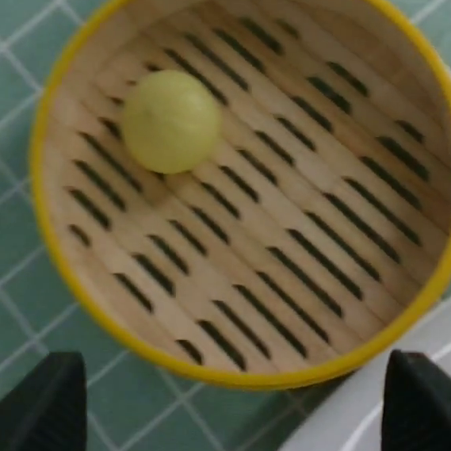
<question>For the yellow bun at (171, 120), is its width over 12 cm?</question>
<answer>No</answer>
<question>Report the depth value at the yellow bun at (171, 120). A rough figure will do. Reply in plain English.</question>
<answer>Looking through the camera, the yellow bun at (171, 120) is about 37 cm away.</answer>
